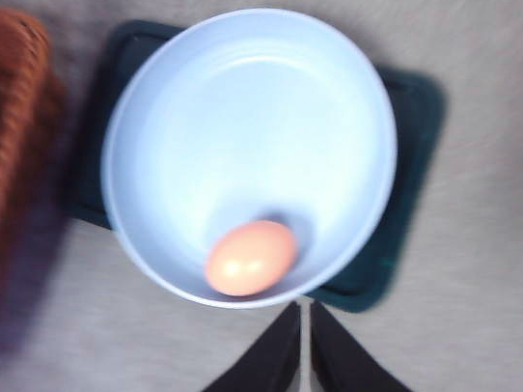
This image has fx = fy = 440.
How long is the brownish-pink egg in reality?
Roughly 6 cm.
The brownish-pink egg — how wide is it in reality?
Roughly 4 cm.
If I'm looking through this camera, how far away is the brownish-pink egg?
Roughly 26 cm.
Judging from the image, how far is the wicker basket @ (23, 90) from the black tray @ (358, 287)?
Roughly 26 cm.
